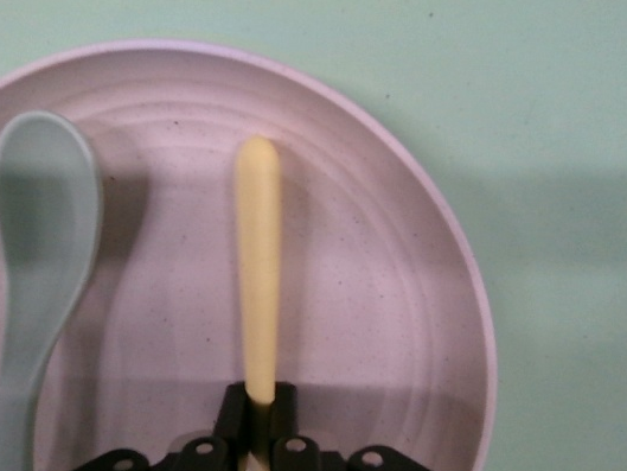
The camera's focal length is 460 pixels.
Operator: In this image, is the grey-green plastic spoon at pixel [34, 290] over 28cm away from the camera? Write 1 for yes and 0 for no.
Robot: 0
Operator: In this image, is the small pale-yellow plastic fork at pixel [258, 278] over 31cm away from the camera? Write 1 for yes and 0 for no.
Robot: 0
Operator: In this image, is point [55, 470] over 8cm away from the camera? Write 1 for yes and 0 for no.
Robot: 1
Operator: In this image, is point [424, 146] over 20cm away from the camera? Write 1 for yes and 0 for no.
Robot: 0
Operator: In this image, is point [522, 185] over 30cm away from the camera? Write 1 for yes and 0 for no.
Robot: 0
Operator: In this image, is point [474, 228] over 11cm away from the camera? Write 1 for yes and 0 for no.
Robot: 1
